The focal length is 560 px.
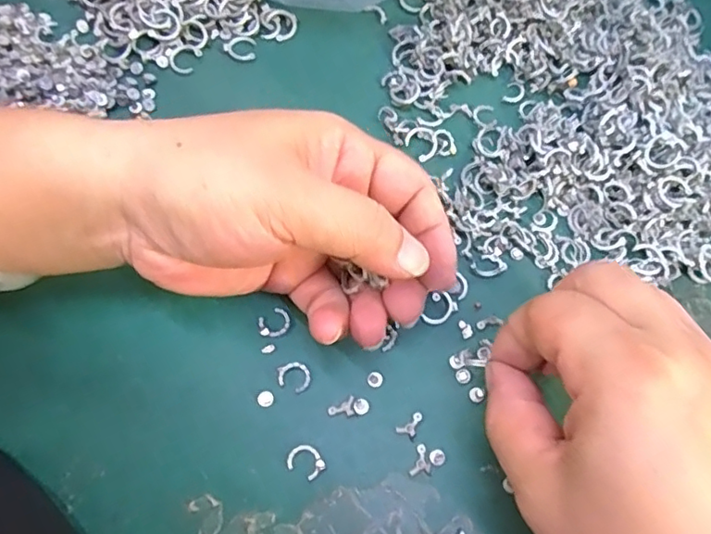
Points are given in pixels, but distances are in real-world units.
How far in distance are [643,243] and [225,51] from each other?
0.719ft

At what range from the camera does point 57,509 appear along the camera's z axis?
0.692ft

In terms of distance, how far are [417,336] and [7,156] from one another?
6.30 inches

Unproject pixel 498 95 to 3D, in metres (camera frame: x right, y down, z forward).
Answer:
(0.071, -0.085, 0.280)

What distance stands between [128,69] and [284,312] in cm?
14.6

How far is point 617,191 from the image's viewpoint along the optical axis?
25.3cm

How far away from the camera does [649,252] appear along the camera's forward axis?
246mm

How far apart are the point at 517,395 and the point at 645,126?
0.491 feet

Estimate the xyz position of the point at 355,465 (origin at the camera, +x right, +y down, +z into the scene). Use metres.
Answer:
(0.000, 0.077, 0.218)

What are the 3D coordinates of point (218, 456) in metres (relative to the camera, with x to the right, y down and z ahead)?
(-0.052, 0.073, 0.218)

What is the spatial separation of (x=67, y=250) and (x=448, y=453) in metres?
0.158

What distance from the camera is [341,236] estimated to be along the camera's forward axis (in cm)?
17.4

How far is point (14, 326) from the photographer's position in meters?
0.230

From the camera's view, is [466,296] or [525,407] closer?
[525,407]

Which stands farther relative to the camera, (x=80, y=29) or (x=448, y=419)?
(x=80, y=29)

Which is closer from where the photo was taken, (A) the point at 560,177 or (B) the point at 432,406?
(B) the point at 432,406

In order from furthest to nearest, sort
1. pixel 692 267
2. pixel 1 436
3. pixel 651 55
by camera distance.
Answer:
pixel 651 55 > pixel 692 267 > pixel 1 436

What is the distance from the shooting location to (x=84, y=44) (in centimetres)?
27.9

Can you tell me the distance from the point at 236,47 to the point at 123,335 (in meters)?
0.151

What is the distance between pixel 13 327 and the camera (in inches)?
9.05

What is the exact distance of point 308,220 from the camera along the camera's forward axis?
170mm

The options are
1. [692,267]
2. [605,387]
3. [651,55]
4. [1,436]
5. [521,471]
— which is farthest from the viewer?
[651,55]

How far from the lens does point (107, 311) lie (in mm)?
233
